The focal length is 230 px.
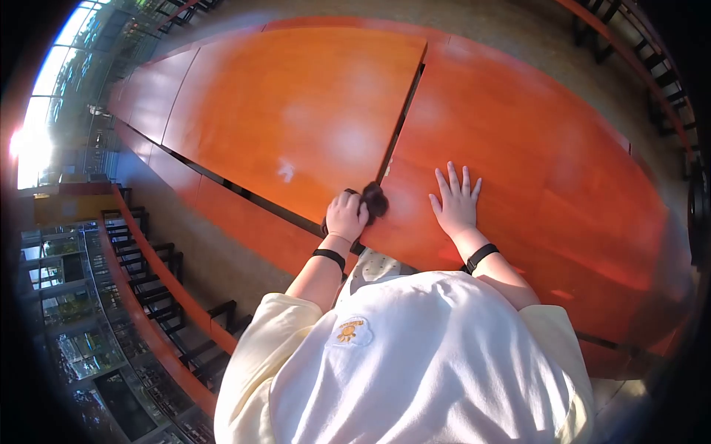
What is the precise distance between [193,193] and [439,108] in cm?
167.1

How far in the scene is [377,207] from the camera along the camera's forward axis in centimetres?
52.1

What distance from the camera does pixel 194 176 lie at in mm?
1275

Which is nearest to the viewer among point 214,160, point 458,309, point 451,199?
point 458,309

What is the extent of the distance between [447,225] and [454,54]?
20.62 inches

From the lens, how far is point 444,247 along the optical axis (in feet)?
1.693

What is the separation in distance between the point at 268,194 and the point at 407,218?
0.398 m

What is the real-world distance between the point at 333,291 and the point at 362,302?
0.554 ft

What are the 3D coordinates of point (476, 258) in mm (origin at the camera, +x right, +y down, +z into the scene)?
(230, 86, 398)

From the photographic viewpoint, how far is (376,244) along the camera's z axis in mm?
555

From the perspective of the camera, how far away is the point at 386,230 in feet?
1.800

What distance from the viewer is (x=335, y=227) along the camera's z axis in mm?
516

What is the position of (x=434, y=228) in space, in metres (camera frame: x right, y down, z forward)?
(0.179, 0.032, 0.519)

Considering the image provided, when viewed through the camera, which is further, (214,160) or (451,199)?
(214,160)

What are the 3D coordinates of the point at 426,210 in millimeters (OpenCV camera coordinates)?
(159, -11, 517)

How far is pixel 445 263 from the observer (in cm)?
52.1

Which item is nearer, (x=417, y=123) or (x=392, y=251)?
(x=417, y=123)

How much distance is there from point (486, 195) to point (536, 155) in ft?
0.589

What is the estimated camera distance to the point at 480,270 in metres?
0.382

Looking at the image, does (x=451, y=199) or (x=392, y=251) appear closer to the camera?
(x=451, y=199)

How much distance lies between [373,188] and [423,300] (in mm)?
321

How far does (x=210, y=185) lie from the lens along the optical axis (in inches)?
47.63

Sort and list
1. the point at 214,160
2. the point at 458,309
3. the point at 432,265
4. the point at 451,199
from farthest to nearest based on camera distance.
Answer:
the point at 214,160, the point at 432,265, the point at 451,199, the point at 458,309
